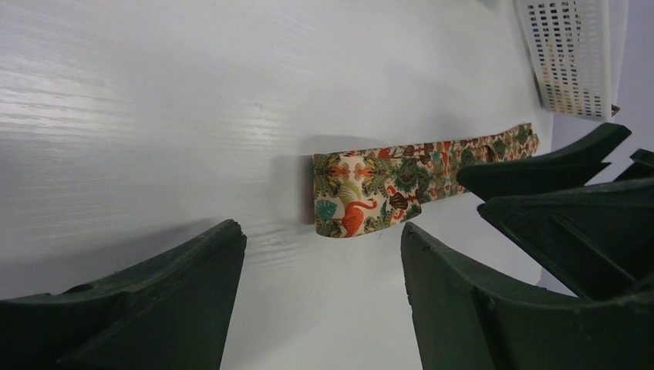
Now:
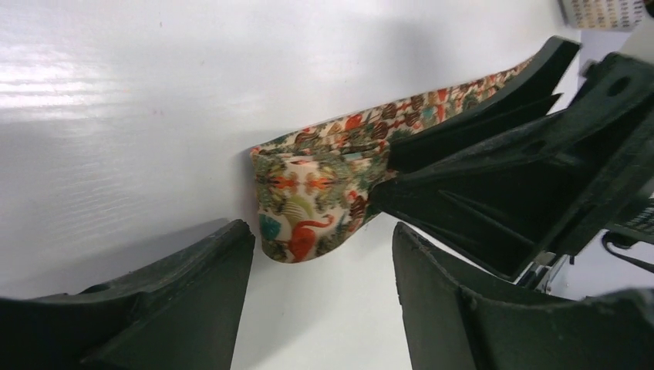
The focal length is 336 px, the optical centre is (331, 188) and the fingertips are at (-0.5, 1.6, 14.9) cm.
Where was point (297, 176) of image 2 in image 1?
[348, 165]
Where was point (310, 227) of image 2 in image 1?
[359, 206]
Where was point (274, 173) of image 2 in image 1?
[331, 165]
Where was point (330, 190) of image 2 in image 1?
[373, 178]
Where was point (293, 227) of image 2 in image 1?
[346, 206]
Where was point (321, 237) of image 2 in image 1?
[368, 216]
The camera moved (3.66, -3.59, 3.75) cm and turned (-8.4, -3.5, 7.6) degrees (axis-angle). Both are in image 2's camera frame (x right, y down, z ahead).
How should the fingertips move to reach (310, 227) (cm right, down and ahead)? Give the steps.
Match in image 1: (359, 206)
Lens distortion: small
Corrected for the turn = (359, 206) rotated by (8.4, 3.5, -7.6) degrees = (379, 151)
Disparity in y = 151 - 227 = -76 px
Pixels from centre = 151 - 188 = -37 px
Depth = (focal length × move down - pixels from centre × move ahead) / disparity = (336 × (-3.59) - (-37) × 3.75) / (-76) = (-1206.24 - (-138.75)) / (-76) = -1067.49 / (-76) = 14.0 cm
Right of the camera = (x - centre x) × depth / focal length = (310 - 331) × 14.0 / 336 = -0.9 cm
Down from the camera = (y - centre y) × depth / focal length = (227 - 188) × 14.0 / 336 = 1.6 cm
Offset = (right, down, depth) - fingertips = (-0.9, 1.6, 14.0) - (-0.5, 1.6, 14.9) = (-0.4, 0.0, -0.9) cm
Would the fingertips close on that exact spot? yes
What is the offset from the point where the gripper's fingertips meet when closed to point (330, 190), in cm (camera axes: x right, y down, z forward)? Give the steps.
Match in image 1: (373, 178)
Lens distortion: small
Corrected for the turn = (373, 178) rotated by (8.4, 3.5, -7.6) degrees = (390, 121)
Disparity in y = 121 - 190 = -69 px
Pixels from centre = 121 - 188 = -67 px
Depth = (focal length × move down - pixels from centre × move ahead) / disparity = (336 × (-3.59) - (-67) × 3.75) / (-69) = (-1206.24 - (-251.25)) / (-69) = -954.99 / (-69) = 13.8 cm
Right of the camera = (x - centre x) × depth / focal length = (330 - 331) × 13.8 / 336 = 0.0 cm
Down from the camera = (y - centre y) × depth / focal length = (190 - 188) × 13.8 / 336 = 0.1 cm
Offset = (right, down, depth) - fingertips = (0.0, 0.1, 13.8) - (-0.5, 1.6, 14.9) = (0.5, -1.5, -1.1) cm
Would the fingertips close on that exact spot? no
